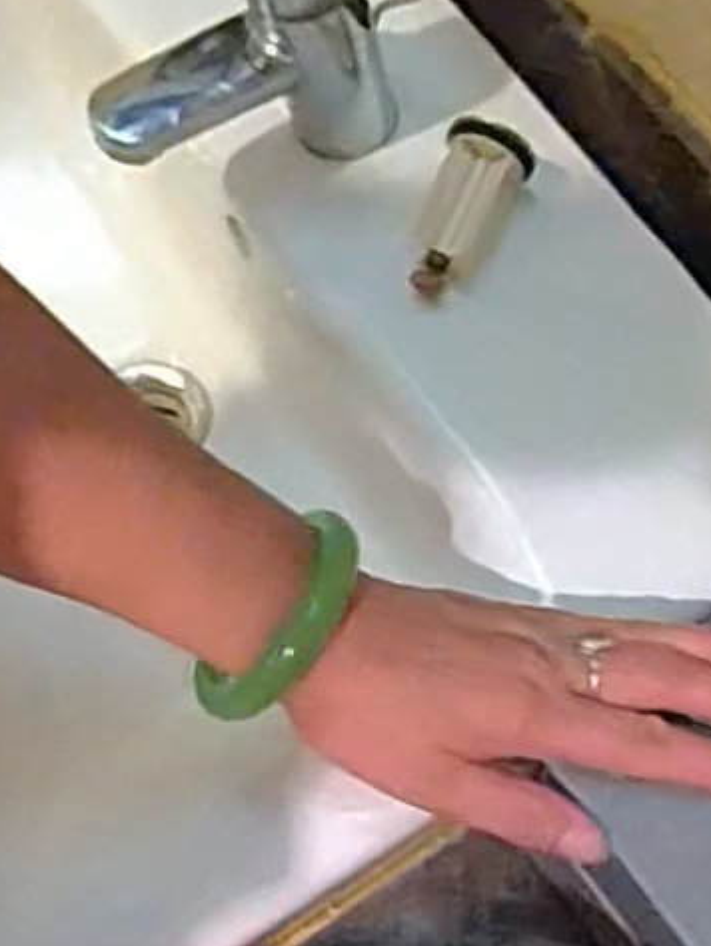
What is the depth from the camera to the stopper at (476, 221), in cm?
50.7
